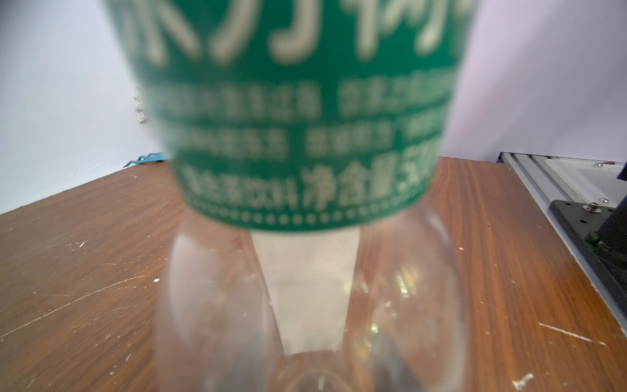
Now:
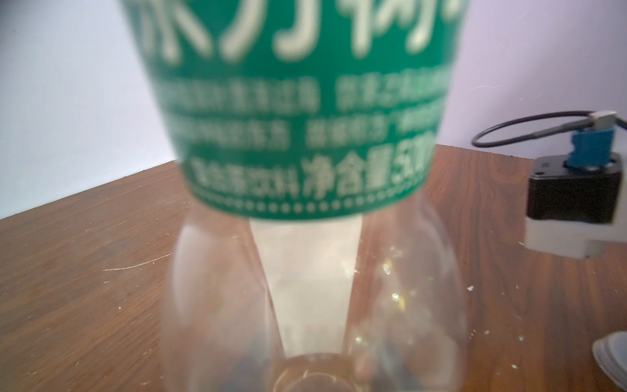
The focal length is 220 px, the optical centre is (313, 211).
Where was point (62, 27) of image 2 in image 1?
out of view
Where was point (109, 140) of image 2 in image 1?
out of view
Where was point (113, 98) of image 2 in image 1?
out of view
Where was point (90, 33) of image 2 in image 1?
out of view
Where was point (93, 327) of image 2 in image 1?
out of view
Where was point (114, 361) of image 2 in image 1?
out of view
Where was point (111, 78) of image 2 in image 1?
out of view
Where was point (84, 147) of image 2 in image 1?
out of view
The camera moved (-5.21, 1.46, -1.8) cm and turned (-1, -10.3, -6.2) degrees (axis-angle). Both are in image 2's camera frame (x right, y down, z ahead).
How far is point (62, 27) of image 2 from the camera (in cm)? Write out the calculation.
Match in image 1: out of view, so can't triangulate
Estimated depth ≈ 33.2 cm
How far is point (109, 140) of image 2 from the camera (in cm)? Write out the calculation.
Match in image 1: out of view, so can't triangulate
Estimated depth ≈ 40.6 cm
